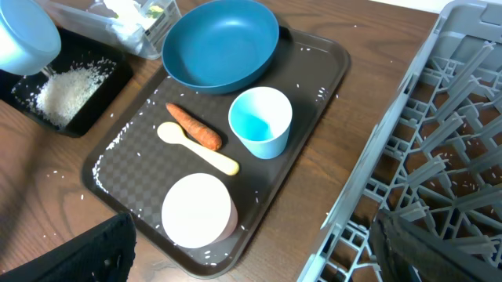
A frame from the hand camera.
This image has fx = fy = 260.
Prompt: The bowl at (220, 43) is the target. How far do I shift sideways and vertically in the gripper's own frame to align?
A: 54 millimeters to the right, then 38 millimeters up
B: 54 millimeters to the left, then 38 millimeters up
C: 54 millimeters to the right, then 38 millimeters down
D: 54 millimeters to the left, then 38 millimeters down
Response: B

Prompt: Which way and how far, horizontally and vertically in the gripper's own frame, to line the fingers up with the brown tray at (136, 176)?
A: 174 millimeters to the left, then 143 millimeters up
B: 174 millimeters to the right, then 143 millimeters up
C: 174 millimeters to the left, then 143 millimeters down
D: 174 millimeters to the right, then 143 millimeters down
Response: C

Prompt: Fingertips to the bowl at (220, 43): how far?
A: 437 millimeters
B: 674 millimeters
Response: A

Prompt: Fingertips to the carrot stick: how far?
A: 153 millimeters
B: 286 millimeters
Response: B

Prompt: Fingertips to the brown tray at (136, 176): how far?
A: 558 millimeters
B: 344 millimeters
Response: B

